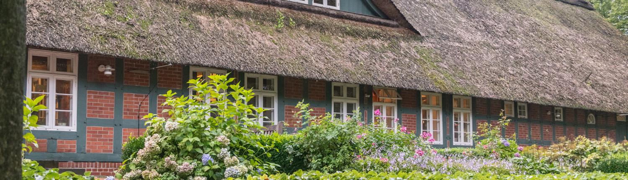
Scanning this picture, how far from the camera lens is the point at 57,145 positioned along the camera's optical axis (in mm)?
10734

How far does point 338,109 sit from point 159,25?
15.4 feet

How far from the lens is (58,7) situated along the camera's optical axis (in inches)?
429

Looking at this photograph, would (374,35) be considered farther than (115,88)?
Yes

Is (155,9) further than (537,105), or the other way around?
(537,105)

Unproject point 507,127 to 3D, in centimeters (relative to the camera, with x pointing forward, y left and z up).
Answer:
(1833, -547, -107)

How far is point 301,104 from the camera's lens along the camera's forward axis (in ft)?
40.4

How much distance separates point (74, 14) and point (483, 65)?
35.6ft

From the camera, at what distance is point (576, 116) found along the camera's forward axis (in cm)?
2073

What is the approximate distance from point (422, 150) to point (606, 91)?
1301 cm

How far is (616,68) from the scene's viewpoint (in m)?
22.5

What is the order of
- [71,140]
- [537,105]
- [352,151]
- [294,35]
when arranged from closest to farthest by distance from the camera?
[352,151] → [71,140] → [294,35] → [537,105]

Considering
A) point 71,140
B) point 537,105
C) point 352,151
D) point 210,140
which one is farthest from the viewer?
point 537,105

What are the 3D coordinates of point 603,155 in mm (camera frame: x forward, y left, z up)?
(11484, -5124, -1161)

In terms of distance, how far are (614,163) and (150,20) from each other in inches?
337

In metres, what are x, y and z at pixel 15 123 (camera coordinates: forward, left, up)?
(2.54, 1.17, -0.13)

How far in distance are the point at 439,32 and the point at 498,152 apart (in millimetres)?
7509

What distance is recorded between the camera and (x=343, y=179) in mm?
6289

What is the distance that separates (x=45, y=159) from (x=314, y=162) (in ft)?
15.6

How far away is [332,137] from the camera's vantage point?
8.65 m

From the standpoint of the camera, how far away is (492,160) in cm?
979

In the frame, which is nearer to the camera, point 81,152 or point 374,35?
point 81,152

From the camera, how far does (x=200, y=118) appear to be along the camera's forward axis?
7.12m
